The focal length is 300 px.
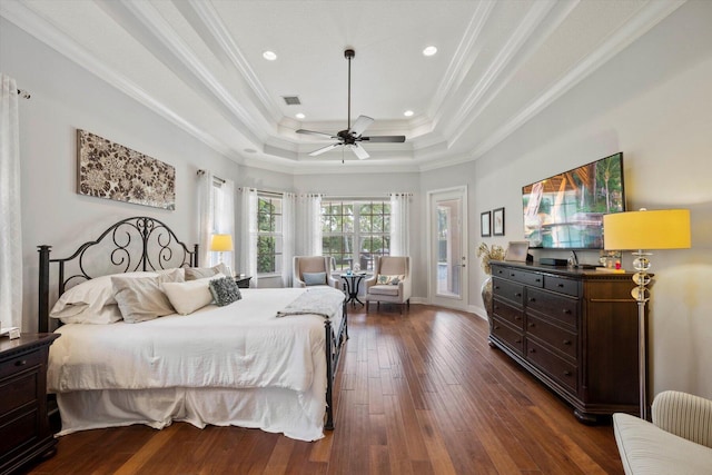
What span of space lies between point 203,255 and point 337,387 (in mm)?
2823

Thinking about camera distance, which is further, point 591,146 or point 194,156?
point 194,156

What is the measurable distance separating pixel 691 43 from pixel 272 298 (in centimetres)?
383

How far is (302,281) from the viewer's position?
5.68 metres

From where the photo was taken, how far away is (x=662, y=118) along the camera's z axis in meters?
2.12

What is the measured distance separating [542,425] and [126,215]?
4157mm

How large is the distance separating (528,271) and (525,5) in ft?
7.54

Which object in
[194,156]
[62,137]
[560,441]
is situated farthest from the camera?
[194,156]

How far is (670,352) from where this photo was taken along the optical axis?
2.08m

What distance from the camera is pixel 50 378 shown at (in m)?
2.04

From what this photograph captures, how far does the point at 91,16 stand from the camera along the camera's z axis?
2102 millimetres

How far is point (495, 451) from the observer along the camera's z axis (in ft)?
6.29

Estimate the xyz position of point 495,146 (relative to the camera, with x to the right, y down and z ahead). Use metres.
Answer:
(2.22, -1.45, 4.71)

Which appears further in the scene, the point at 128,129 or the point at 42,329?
the point at 128,129

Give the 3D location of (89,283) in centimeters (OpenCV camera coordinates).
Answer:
(-214, 37, 238)

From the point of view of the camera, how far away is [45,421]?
185cm

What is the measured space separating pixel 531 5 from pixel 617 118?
1.18 meters

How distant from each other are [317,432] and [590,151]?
11.0ft

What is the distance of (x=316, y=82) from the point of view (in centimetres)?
391

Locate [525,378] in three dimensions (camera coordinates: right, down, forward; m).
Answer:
(1.66, 1.39, 2.91)

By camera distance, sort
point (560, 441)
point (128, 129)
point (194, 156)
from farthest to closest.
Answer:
point (194, 156) → point (128, 129) → point (560, 441)

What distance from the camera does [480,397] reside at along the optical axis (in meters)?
2.56

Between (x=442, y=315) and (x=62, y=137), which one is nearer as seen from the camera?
(x=62, y=137)
